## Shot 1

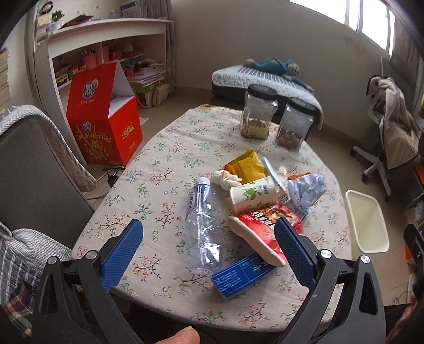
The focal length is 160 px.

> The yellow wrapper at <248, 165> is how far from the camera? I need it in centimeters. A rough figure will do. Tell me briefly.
37cm or so.
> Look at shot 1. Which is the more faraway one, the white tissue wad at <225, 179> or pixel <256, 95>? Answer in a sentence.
I'd go with pixel <256, 95>.
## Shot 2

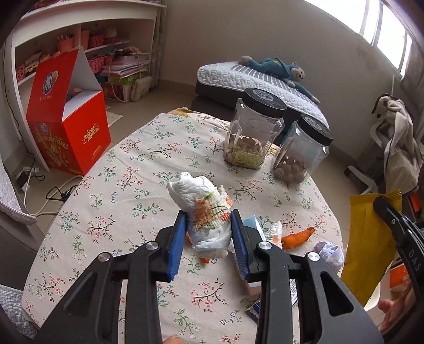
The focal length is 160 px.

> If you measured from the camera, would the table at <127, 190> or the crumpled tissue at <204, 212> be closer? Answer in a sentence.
That would be the crumpled tissue.
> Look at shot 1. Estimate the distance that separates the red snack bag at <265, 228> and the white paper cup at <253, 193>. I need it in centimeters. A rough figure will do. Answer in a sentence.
I'd say 7cm.
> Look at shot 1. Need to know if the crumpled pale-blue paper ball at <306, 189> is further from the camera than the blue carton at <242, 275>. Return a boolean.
true
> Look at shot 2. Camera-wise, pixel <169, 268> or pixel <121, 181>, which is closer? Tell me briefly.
Looks like pixel <169, 268>.
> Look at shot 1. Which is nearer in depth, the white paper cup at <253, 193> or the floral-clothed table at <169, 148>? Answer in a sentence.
The white paper cup is nearer the lens.
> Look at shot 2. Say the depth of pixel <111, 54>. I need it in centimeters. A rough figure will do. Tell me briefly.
Roughly 73cm from the viewpoint.
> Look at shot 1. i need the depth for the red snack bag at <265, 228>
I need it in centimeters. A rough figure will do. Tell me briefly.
21cm or so.
